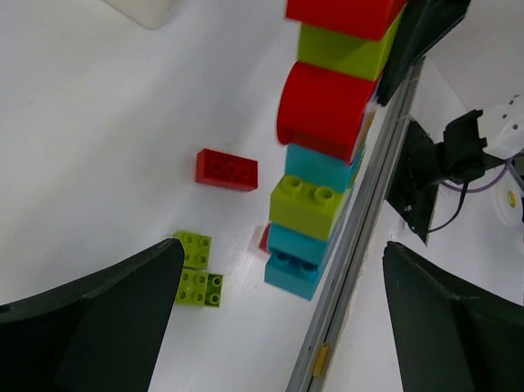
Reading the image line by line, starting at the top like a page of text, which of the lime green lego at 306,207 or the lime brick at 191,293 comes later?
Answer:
the lime brick
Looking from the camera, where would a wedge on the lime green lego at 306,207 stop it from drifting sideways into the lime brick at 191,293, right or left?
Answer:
left
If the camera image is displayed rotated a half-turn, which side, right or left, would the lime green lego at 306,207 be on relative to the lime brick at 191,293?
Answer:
left
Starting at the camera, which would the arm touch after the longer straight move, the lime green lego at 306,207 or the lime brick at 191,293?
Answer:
the lime brick
